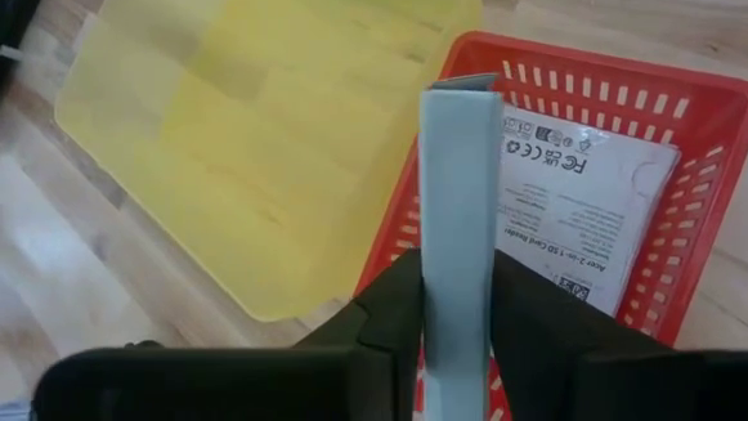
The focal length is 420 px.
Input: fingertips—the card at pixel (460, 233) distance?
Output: 2.7 centimeters, roughly.
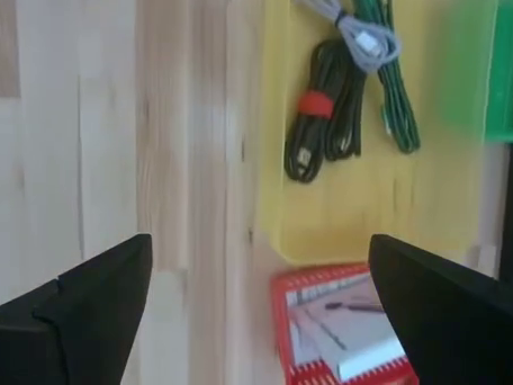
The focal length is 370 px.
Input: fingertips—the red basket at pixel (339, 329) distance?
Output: 22.0 centimeters, roughly.
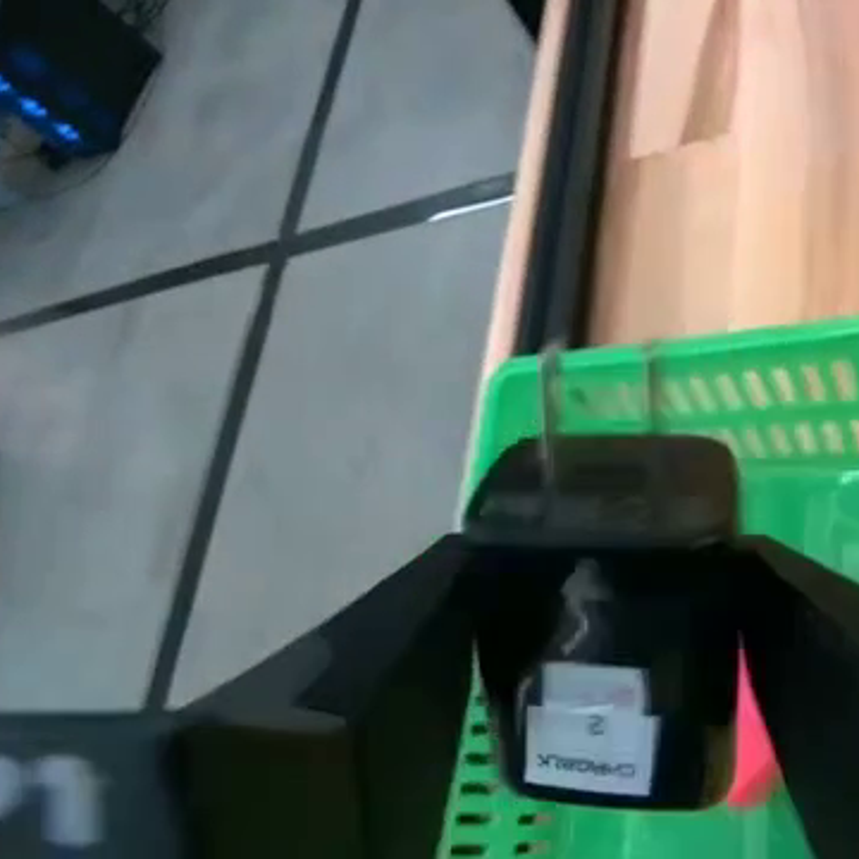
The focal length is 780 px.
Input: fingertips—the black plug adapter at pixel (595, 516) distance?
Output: 2.2 centimeters, roughly.
